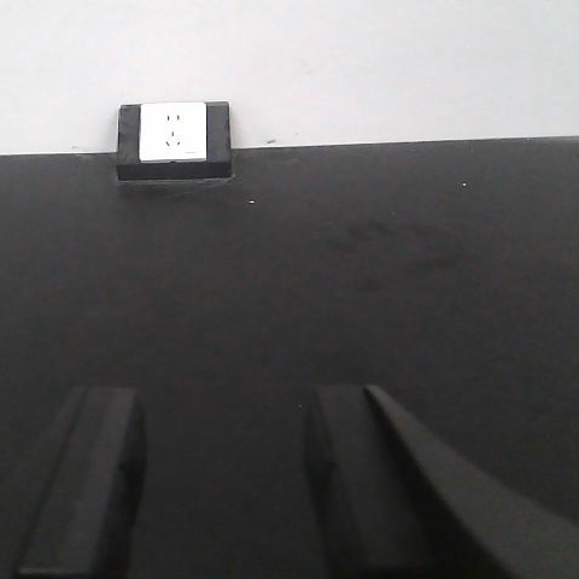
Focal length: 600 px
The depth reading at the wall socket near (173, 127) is 76 cm.
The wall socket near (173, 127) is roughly 8 cm across.
